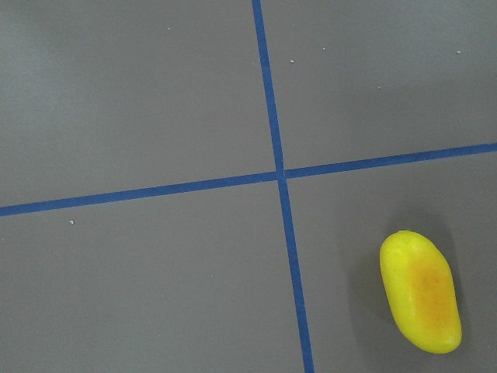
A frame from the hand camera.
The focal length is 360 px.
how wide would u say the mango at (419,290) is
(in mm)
About 61 millimetres

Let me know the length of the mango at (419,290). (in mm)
About 115 millimetres

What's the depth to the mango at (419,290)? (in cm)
About 32.9 centimetres

